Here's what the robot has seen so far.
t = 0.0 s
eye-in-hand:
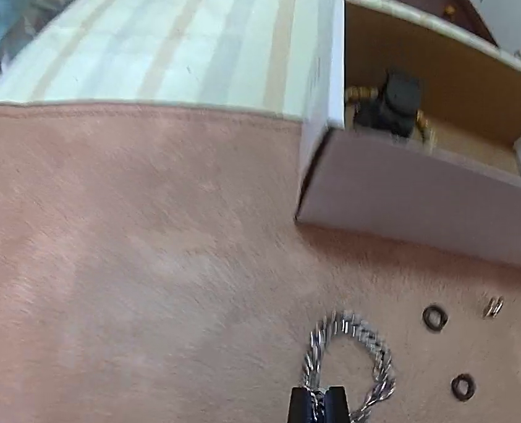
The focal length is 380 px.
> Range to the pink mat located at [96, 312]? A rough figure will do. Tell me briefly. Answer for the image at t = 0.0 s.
It's roughly 0.15 meters from the lens.
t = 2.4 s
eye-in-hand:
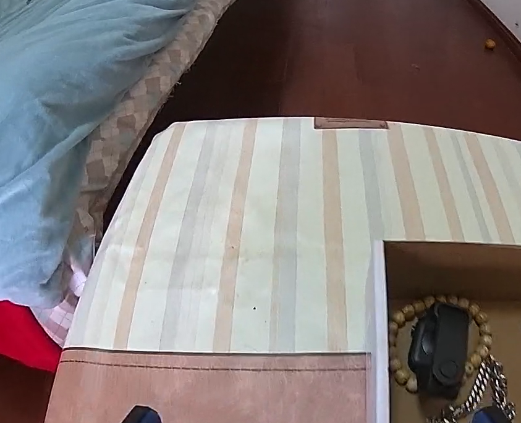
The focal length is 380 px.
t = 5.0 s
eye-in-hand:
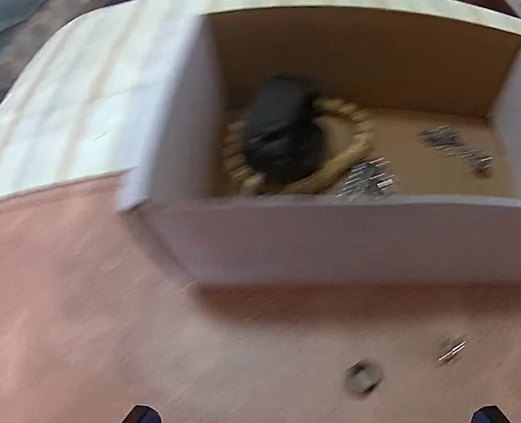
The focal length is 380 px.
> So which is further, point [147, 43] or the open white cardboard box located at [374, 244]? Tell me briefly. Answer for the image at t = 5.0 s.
Point [147, 43] is deeper.
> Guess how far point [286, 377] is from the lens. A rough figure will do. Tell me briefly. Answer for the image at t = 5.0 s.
Roughly 0.14 meters.
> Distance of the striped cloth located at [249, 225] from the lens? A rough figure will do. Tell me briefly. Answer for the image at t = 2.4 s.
About 0.31 meters.
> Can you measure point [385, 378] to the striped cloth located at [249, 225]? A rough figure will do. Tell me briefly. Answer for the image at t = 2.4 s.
That's roughly 0.18 meters.
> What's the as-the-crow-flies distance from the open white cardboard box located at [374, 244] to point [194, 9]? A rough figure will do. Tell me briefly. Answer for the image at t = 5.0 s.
Around 0.30 meters.
